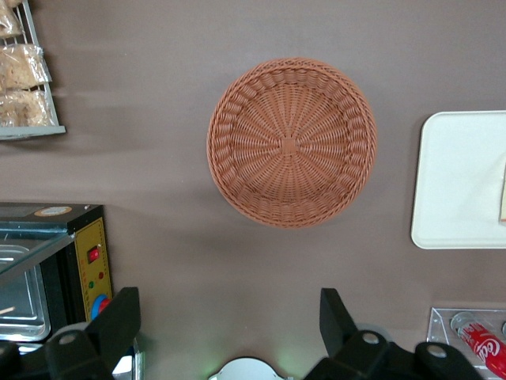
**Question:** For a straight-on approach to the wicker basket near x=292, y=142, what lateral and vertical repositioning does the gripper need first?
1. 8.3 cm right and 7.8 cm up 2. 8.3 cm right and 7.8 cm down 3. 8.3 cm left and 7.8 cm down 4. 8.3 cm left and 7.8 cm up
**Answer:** 1. 8.3 cm right and 7.8 cm up

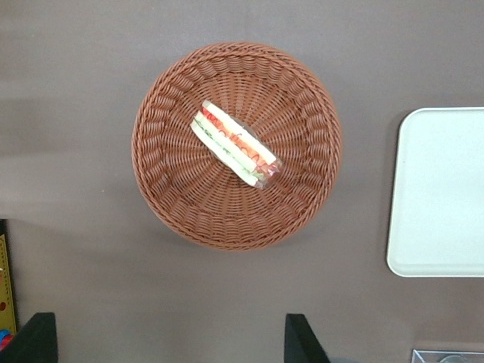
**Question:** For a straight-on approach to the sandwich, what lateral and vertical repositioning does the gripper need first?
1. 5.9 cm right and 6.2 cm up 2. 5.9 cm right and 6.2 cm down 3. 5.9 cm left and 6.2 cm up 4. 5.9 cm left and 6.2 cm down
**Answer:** 1. 5.9 cm right and 6.2 cm up

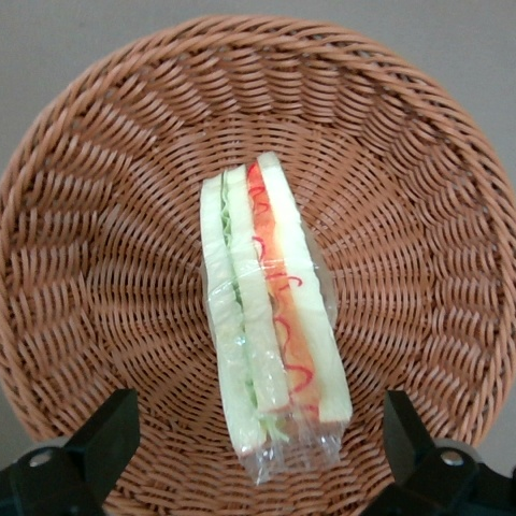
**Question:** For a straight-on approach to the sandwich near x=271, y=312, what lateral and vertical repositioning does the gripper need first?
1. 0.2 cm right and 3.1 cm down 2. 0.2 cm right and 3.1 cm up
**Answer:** 2. 0.2 cm right and 3.1 cm up

